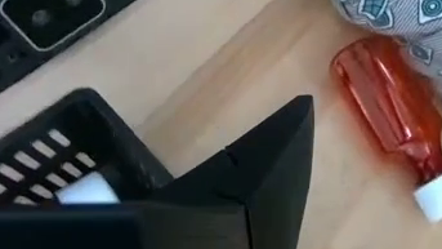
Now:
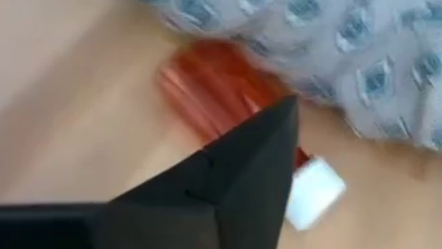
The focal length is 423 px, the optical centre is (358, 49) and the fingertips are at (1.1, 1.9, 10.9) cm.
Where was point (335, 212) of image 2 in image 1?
out of view
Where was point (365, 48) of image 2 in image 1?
out of view
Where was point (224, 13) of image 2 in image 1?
[402, 21]
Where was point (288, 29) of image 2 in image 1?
out of view
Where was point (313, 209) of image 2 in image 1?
out of view
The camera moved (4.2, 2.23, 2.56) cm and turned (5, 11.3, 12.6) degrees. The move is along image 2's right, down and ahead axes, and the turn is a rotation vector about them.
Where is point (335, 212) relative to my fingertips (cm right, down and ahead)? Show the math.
Match in image 1: out of view, so can't triangulate
Depth ≈ 20.9 cm
Right of the camera = (x − centre x) × depth / focal length = (335 − 358) × 20.9 / 423 = -1.1 cm
Down from the camera = (y − centre y) × depth / focal length = (212 − 49) × 20.9 / 423 = 8.1 cm
From the fingertips = (right, down, depth) − fingertips = (-1.1, 8.1, 20.9) − (1.1, 1.9, 10.9) = (-2.2, 6.2, 10.0) cm
If I closed now, would that point be between the fingertips? no
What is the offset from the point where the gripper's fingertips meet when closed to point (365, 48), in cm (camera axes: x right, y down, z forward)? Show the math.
Match in image 1: out of view, so can't triangulate
Depth ≈ 20.0 cm
Right of the camera = (x − centre x) × depth / focal length = (365 − 358) × 20.0 / 423 = 0.3 cm
Down from the camera = (y − centre y) × depth / focal length = (48 − 49) × 20.0 / 423 = 0.0 cm
From the fingertips = (right, down, depth) − fingertips = (0.3, 0.0, 20.0) − (1.1, 1.9, 10.9) = (-0.8, -1.9, 9.1) cm
If I closed now, would that point be between the fingertips? no
